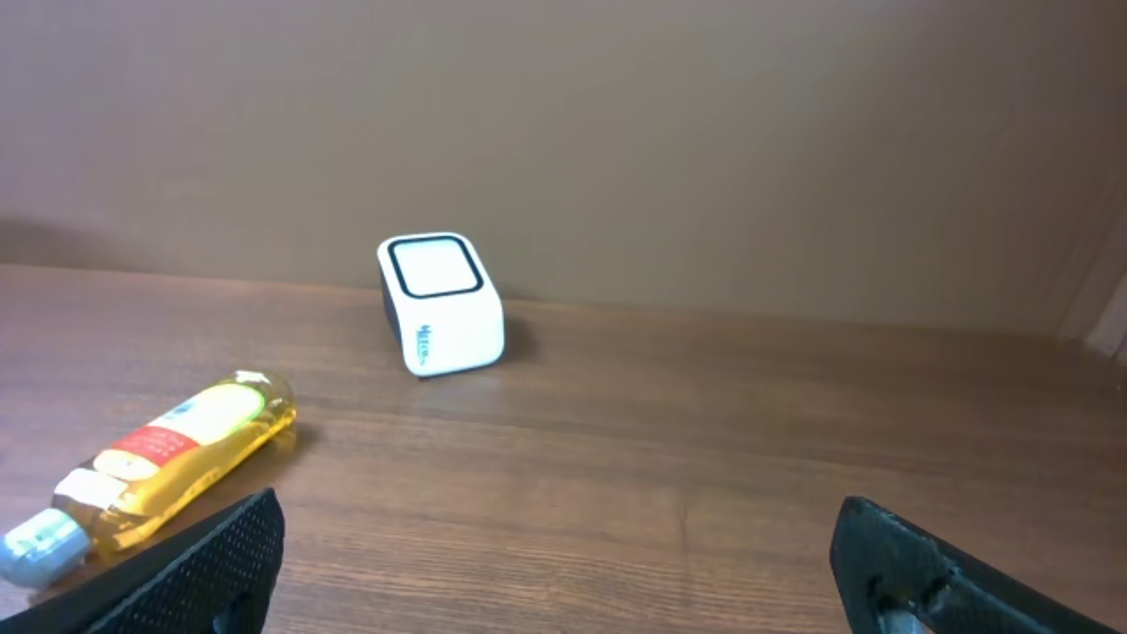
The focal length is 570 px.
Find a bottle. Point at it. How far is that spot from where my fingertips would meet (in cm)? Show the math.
Where the fingertips would meet: pixel (557, 524), depth ≈ 9.5 cm
Bottle: pixel (131, 486), depth ≈ 30.0 cm
Forward = object depth - fingertip depth = 30.0 - 9.5 = 20.5 cm
Right of the fingertips ≈ -22.7 cm
Down from the fingertips ≈ 5.6 cm
Distance = √(forward² + right² + down²) = √(20.5² + (-22.7)² + 5.6²) = 31.1 cm
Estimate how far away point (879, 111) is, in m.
0.519
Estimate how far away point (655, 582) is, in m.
0.306
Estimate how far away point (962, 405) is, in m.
0.481
